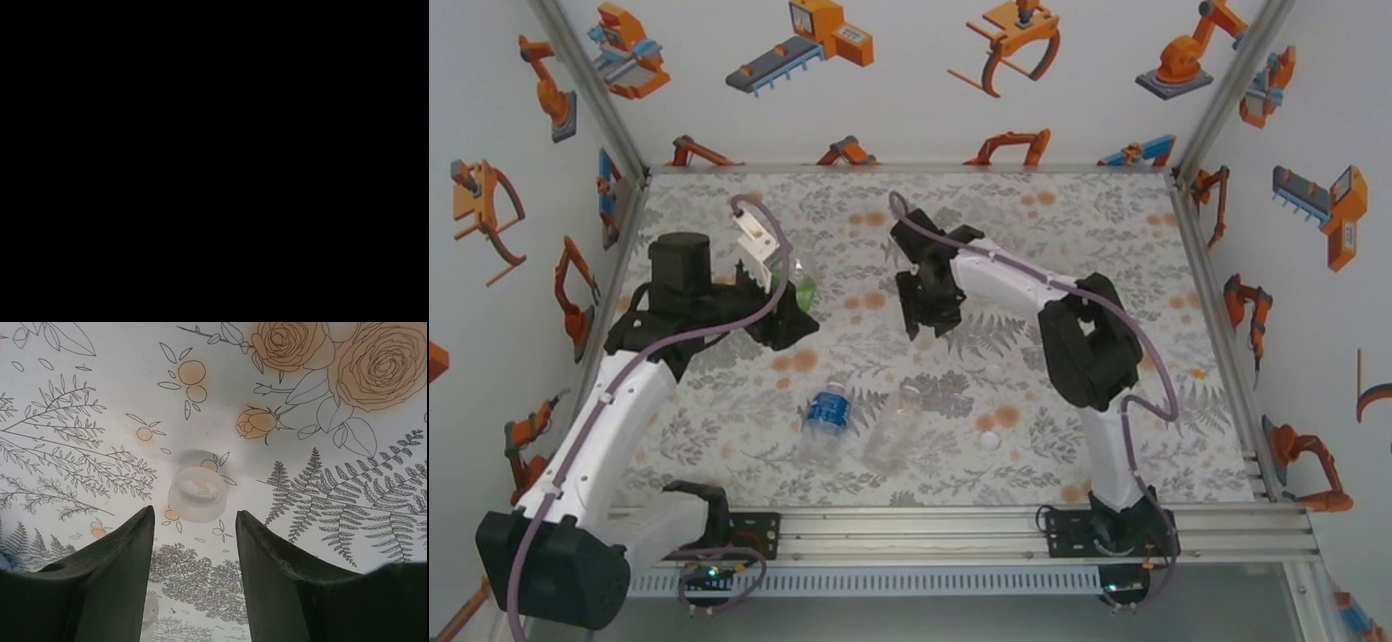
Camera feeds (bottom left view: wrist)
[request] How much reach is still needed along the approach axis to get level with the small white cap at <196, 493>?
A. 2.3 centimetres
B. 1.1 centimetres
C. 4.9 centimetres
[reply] A
